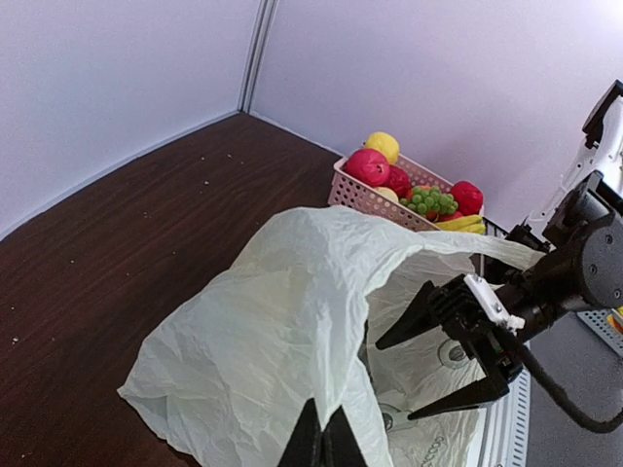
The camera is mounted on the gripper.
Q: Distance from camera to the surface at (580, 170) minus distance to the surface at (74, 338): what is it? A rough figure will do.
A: Estimated 82 mm.
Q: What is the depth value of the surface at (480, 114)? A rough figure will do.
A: I'd say 655 mm.
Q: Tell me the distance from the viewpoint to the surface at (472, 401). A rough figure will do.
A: 211 mm, roughly.
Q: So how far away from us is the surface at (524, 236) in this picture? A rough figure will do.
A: About 502 mm.
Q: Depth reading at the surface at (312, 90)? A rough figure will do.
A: 790 mm from the camera.
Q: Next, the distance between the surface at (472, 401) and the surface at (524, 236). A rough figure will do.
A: That's roughly 402 mm.
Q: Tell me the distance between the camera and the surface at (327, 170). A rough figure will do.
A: It's 718 mm away.
